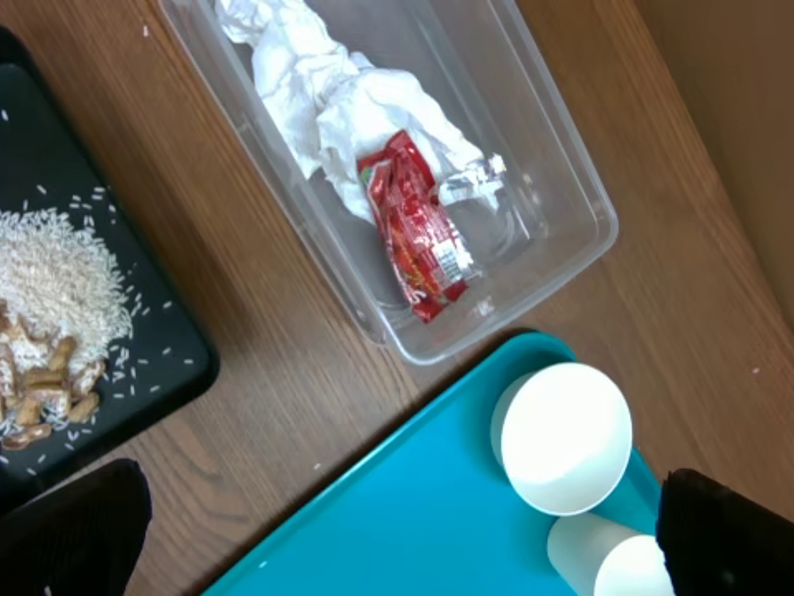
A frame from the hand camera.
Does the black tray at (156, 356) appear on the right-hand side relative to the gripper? No
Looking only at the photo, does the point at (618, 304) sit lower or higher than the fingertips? Higher
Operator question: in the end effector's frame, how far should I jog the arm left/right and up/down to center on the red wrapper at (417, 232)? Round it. Right 1 cm, then down 6 cm
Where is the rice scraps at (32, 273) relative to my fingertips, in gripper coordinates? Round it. Left 25 cm, then down 7 cm, then forward 25 cm
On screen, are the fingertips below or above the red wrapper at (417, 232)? Below
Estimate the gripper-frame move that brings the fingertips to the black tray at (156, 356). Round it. Left 18 cm, then down 13 cm, then forward 25 cm
